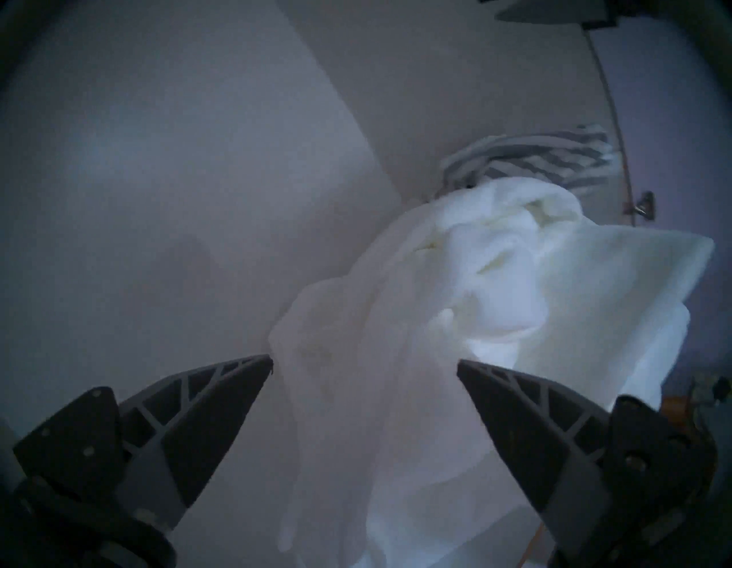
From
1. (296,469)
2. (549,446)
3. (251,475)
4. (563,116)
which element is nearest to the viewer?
(549,446)

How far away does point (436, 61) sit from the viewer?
0.46 meters

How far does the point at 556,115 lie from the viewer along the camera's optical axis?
0.41m

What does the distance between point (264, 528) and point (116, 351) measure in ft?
1.14

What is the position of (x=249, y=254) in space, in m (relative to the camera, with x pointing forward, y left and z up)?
(0.517, 0.215, 0.053)

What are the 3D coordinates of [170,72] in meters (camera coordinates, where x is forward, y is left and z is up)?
(0.405, 0.345, 0.377)

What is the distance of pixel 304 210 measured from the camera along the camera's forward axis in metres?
0.59

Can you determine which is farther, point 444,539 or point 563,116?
point 563,116

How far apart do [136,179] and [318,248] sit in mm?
358

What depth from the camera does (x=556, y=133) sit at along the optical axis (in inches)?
13.74

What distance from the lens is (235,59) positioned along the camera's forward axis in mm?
477

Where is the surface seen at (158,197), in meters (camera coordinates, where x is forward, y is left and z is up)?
(0.415, 0.336, 0.139)

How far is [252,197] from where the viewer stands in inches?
20.37

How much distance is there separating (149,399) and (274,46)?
725mm

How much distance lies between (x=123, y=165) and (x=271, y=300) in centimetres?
34.4

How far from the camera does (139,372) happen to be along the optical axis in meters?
0.40

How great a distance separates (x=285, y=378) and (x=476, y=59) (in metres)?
0.61

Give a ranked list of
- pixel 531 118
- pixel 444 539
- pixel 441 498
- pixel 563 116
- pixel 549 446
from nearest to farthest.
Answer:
pixel 549 446 < pixel 444 539 < pixel 441 498 < pixel 563 116 < pixel 531 118

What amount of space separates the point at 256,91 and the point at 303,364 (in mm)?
532

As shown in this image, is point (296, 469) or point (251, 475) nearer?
point (296, 469)

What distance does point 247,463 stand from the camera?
0.33 m

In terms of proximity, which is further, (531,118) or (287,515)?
(531,118)

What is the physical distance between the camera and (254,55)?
1.643ft
